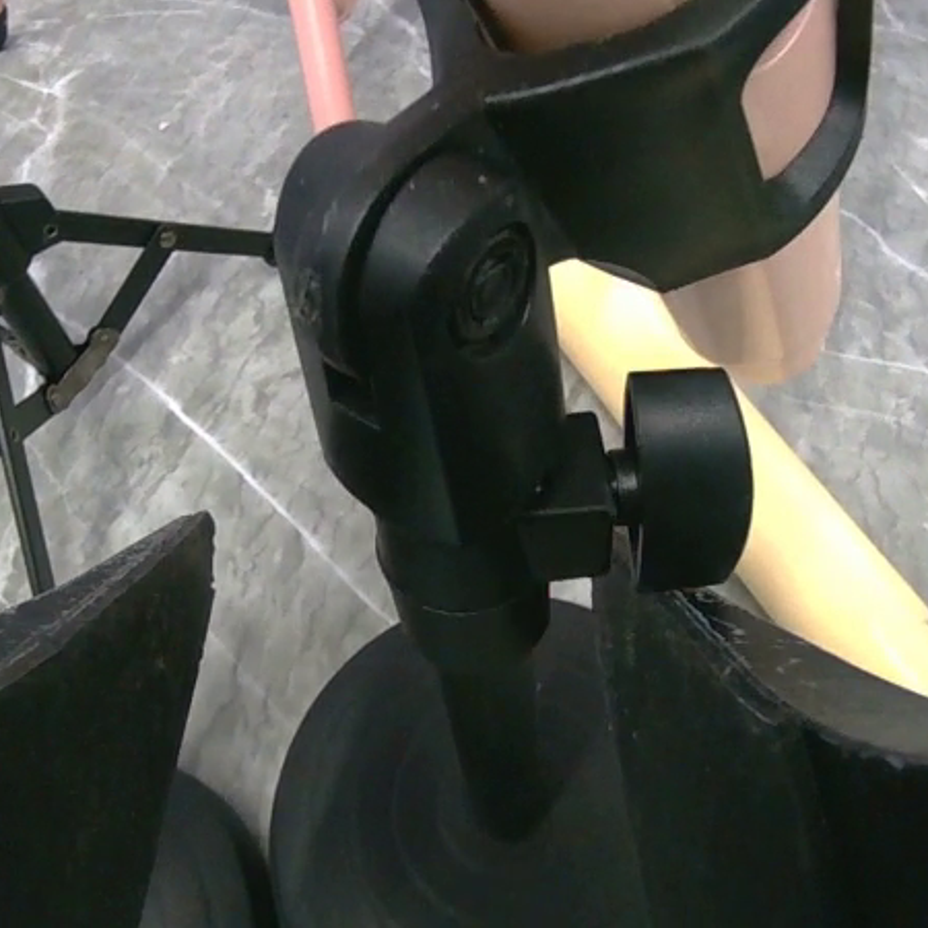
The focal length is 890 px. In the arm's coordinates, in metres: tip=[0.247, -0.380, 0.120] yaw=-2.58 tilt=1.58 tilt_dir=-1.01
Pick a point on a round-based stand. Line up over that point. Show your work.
Round-based stand: at (386, 860)
Where the gripper would land: (400, 543)
Gap right in the image ≈ -0.014 m
Gap up in the image ≈ -0.028 m
Image right, in the arm's axes = (cos(yaw), sin(yaw)) = (cos(-2.58), sin(-2.58)) = (-0.846, -0.533)
Image up, in the arm's axes = (-sin(yaw), cos(yaw)) = (0.533, -0.846)
Move = gap right · image right + gap up · image up = -0.014 · (-0.846, -0.533) + (-0.028) · (0.533, -0.846) = (-0.003, 0.031) m
Goal = tip + move = (0.247, -0.380) + (-0.003, 0.031) = (0.244, -0.349) m
Length of the move = √((-0.003)² + 0.031²) = 0.031 m
Lined up before moving (within 0.02 m)? 0.031 ≥ 0.02, so no
